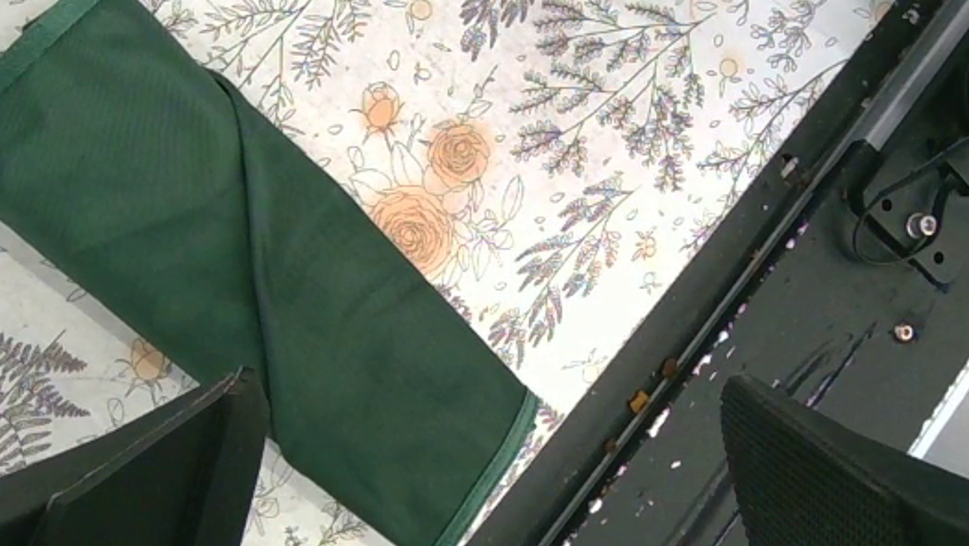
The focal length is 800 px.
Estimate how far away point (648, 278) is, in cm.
37.1
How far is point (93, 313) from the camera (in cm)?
31.7
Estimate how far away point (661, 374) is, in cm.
38.4
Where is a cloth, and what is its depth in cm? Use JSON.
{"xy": [106, 145], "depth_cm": 29.2}
